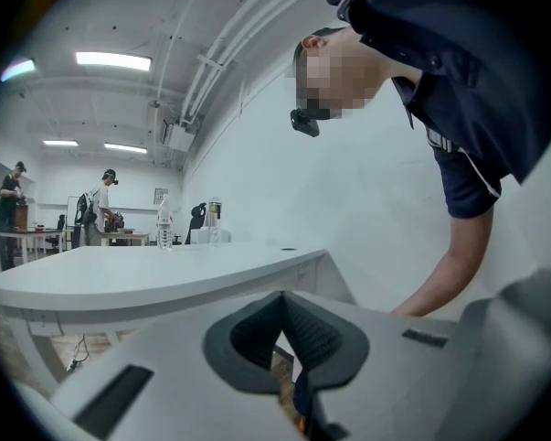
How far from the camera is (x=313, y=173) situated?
0.618 m

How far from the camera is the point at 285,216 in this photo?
734 millimetres

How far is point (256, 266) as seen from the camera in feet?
0.953

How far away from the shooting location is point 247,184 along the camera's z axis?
1.050m

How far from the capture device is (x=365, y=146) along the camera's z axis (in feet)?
1.448

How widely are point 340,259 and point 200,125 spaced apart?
12.538 feet

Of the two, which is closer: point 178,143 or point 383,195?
point 383,195

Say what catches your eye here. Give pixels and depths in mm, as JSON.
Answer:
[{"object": "table", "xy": [170, 275], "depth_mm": 202}]

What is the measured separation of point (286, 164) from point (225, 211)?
0.842m

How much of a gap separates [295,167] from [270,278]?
1.894ft

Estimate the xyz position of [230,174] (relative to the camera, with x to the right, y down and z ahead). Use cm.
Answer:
(-44.3, -45.7, 129.6)

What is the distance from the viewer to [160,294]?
15.1cm

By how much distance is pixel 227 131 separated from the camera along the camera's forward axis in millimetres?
1501

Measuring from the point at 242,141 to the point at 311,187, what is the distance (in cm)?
93.6

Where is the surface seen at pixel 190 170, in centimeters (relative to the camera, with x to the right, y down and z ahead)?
(-223.0, -131.5, 320.6)

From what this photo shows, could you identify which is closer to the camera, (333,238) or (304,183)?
(333,238)

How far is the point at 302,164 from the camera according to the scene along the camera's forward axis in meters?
0.669
